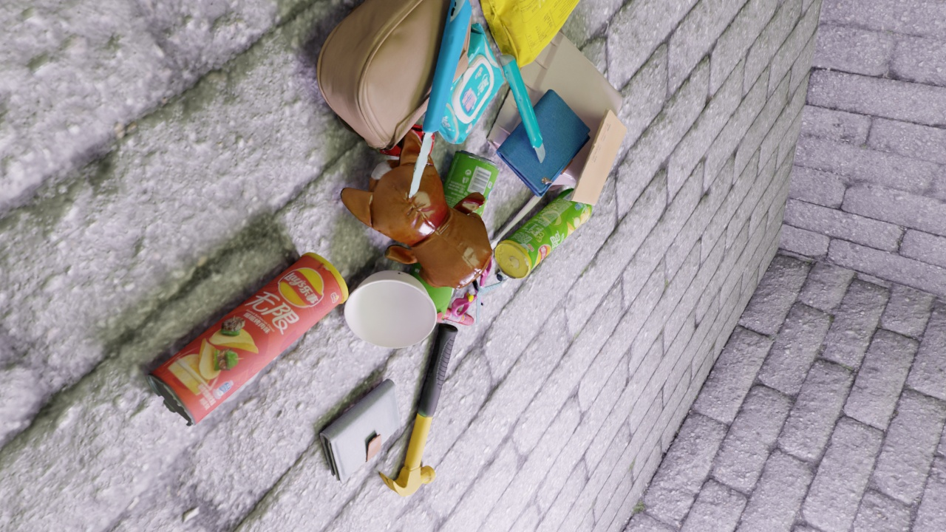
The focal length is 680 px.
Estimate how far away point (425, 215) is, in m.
0.774
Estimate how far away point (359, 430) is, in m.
0.959
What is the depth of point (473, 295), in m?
1.088
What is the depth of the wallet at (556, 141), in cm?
103.4
